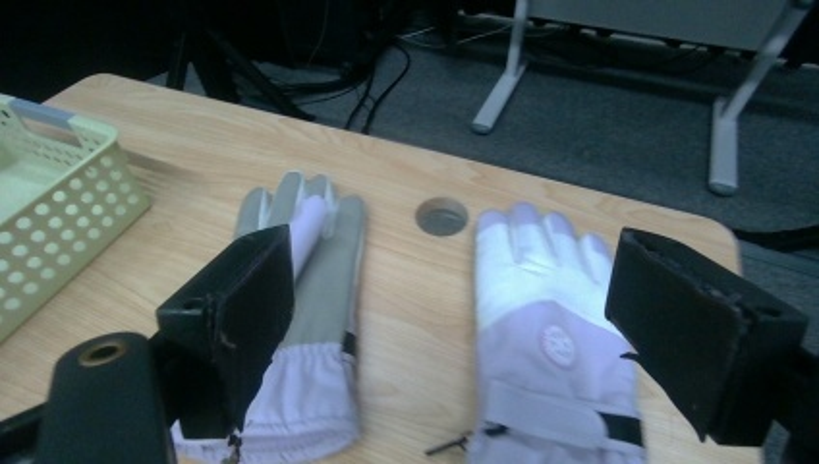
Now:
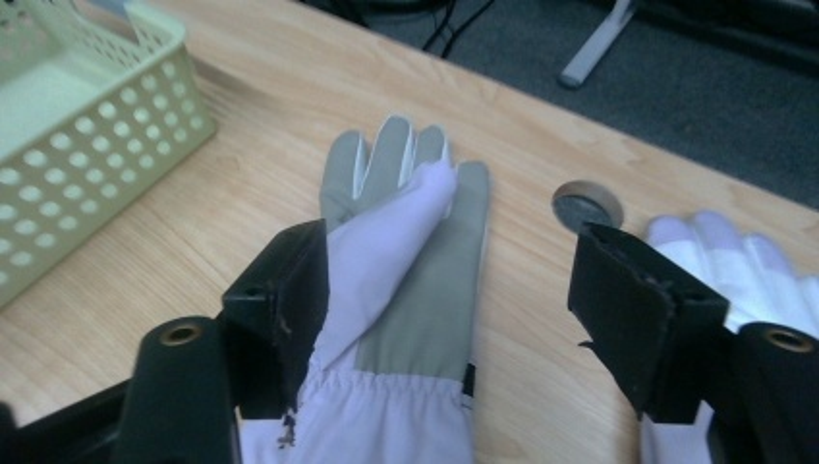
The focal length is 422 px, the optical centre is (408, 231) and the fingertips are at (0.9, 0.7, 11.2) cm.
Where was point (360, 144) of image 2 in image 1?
[263, 196]
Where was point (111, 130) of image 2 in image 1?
[63, 211]
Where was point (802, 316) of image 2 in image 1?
[574, 259]
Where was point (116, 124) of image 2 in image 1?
[67, 206]
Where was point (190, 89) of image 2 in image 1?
[125, 175]
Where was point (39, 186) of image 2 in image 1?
[8, 259]
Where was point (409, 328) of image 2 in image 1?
[302, 315]
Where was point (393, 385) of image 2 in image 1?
[290, 353]
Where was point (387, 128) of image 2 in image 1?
[284, 181]
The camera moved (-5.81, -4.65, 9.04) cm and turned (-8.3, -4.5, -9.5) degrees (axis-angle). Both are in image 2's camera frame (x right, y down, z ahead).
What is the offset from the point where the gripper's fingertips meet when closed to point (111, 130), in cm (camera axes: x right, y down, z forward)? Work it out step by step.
Same point in image 1: (63, 211)
Lens distortion: small
With the camera's turn undone = (63, 211) rotated by (8.3, 4.5, 9.5) degrees = (119, 99)
Disparity in y = 99 - 130 = -31 px
Pixels from centre = 99 - 231 = -132 px
Depth = (focal length · move down - pixels from centre · move ahead) / disparity = (422 · (-4.65) - (-132) · 9.04) / (-31) = (-1962.3 - (-1193.28)) / (-31) = -769.02 / (-31) = 24.8 cm
Right of the camera ≈ -17.7 cm
Down from the camera ≈ -6.0 cm
Offset = (right, down, depth) - fingertips = (-17.7, -6.0, 24.8) - (0.9, 0.7, 11.2) = (-18.6, -6.7, 13.6) cm
Between the fingers? no
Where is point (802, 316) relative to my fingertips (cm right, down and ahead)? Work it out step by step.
Same point in image 1: (574, 259)
Lens distortion: small
With the camera's turn undone = (574, 259) rotated by (8.3, 4.5, 9.5) degrees = (611, 229)
Disparity in x = 611 - 802 = -191 px
Pixels from centre = 611 - 408 = 203 px
Depth = (focal length · move right - pixels from centre · move ahead) / disparity = (422 · (-5.81) - 203 · 9.04) / (-191) = (-2451.82 - 1835.12) / (-191) = -4286.94 / (-191) = 22.4 cm
Right of the camera ≈ 21.1 cm
Down from the camera ≈ 4.6 cm
Offset = (right, down, depth) - fingertips = (21.1, 4.6, 22.4) - (0.9, 0.7, 11.2) = (20.2, 3.9, 11.2) cm
Between the fingers? no
